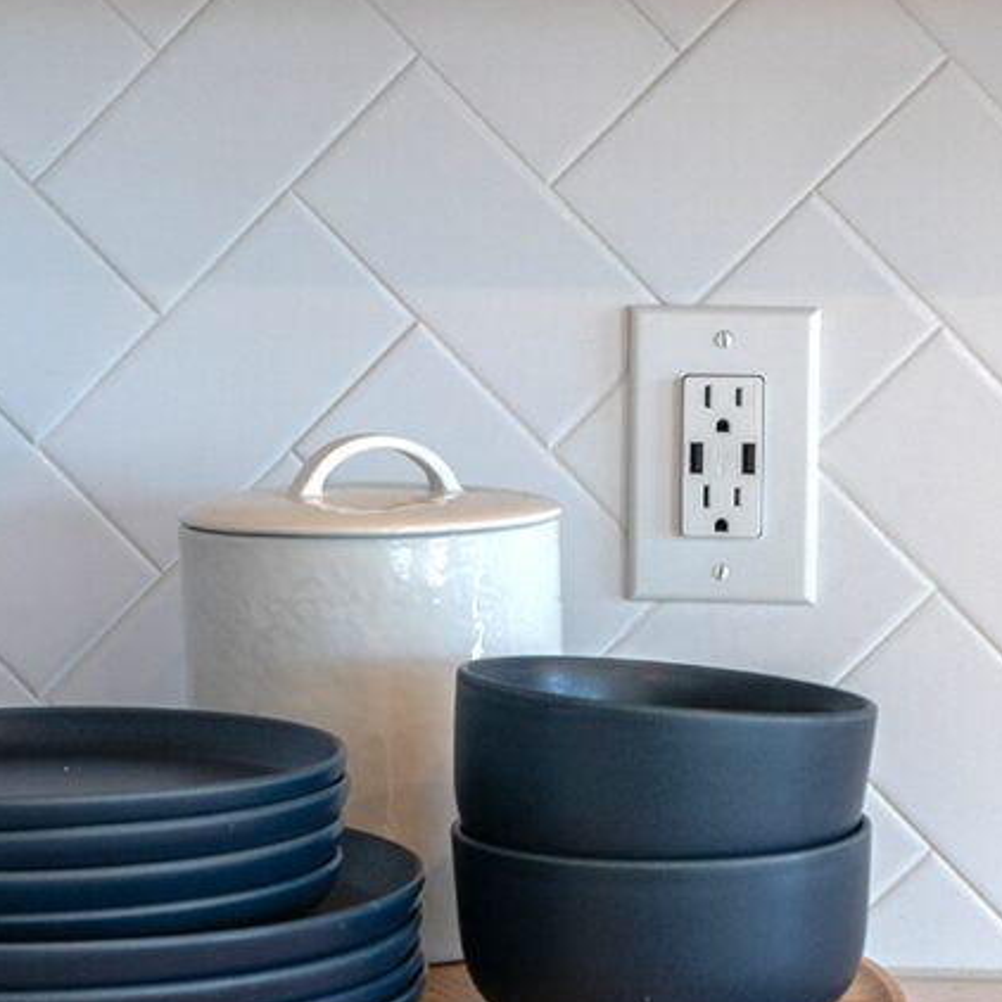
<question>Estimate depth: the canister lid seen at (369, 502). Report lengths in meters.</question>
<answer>about 1.37 meters</answer>
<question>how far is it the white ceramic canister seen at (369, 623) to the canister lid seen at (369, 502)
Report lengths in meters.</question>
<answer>about 0.07 meters</answer>
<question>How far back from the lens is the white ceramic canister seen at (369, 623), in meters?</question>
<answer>about 1.32 meters</answer>
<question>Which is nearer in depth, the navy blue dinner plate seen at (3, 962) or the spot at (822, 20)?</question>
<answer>the navy blue dinner plate seen at (3, 962)</answer>
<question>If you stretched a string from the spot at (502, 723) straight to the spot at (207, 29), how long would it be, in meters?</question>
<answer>about 0.40 meters</answer>
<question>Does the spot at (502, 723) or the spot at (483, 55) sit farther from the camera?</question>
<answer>the spot at (483, 55)</answer>
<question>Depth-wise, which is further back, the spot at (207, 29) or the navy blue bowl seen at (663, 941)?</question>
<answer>the spot at (207, 29)</answer>
